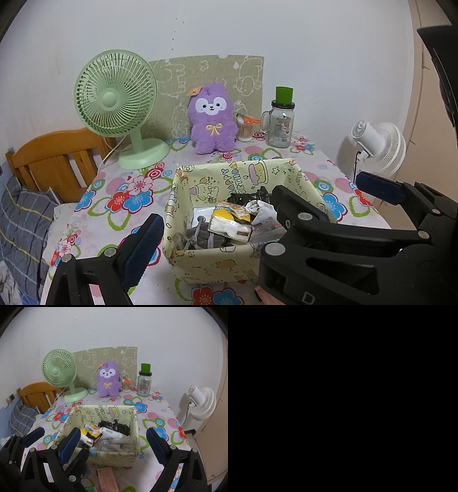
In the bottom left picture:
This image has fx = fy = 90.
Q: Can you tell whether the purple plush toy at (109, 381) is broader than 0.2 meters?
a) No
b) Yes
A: a) No
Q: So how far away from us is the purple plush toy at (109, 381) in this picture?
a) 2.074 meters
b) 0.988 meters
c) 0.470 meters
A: c) 0.470 meters
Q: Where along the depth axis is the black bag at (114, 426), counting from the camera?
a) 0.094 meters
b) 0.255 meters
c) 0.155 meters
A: b) 0.255 meters
